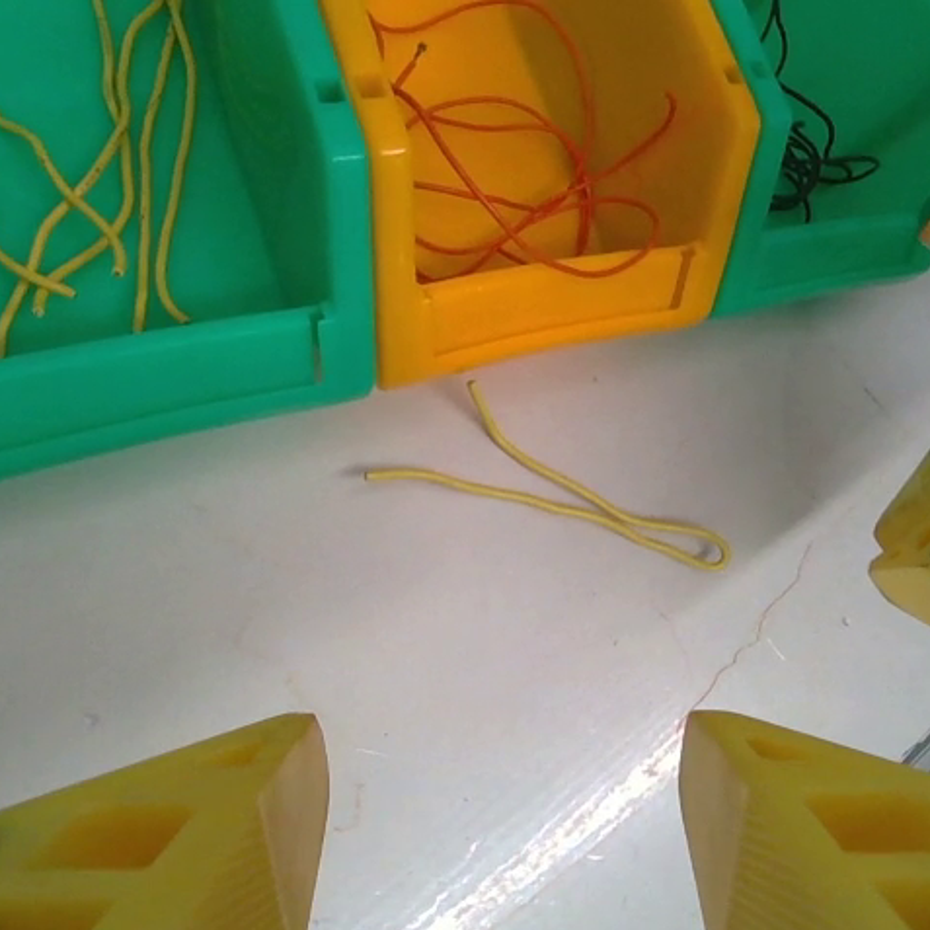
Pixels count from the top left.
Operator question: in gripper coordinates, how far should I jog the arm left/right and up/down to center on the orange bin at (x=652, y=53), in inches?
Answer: Right 1.9 inches, then up 3.4 inches
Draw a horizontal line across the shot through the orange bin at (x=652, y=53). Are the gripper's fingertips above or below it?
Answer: Below
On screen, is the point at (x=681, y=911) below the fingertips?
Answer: Yes
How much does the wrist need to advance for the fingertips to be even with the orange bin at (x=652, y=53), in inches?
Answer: About 8.1 inches
